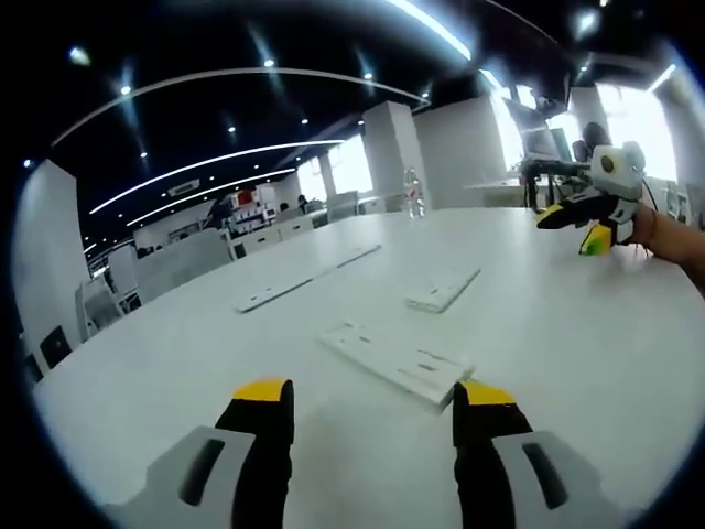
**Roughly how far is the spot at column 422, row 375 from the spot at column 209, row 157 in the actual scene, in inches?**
It's about 212.6 in.

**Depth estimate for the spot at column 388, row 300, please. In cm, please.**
The depth is 25.7 cm.

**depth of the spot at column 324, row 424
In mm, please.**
Its depth is about 117 mm.

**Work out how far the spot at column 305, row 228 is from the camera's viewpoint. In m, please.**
The depth is 2.380 m.

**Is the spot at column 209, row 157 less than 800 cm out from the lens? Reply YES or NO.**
YES.

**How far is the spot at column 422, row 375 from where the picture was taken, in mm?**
Its depth is about 142 mm.

